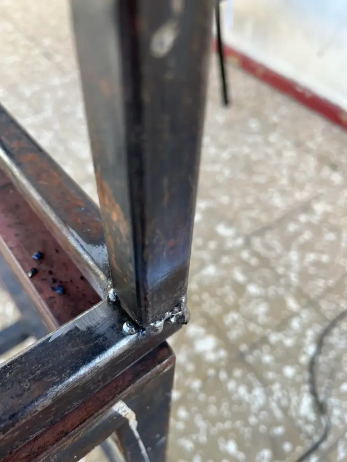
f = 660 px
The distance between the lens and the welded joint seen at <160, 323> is 10.5 inches.
